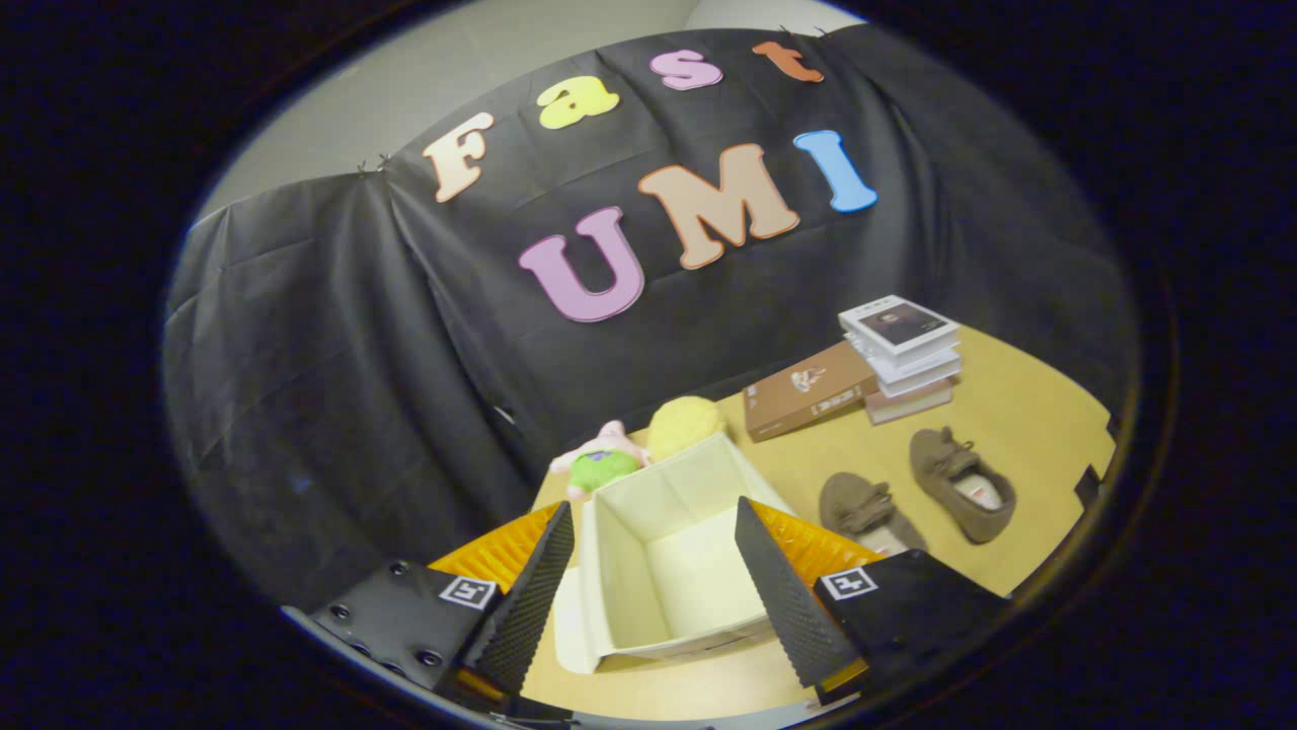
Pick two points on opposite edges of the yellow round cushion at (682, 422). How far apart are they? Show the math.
Real size: about 15.9 cm
Edge pixels: (647, 440), (718, 405)
Apparent size = sqrt((718 - 647)^2 + (440 - 405)^2) = 79 px
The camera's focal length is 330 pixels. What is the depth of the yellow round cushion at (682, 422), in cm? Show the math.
Distance from the camera = focal length * real size / apparent size = 330 * 15.9 / 79 = 66.4 cm
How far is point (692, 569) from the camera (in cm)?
37.6
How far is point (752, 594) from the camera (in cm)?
30.1
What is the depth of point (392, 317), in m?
0.743
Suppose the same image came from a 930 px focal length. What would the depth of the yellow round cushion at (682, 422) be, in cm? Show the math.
Distance from the camera = focal length * real size / apparent size = 930 * 15.9 / 79 = 187.2 cm
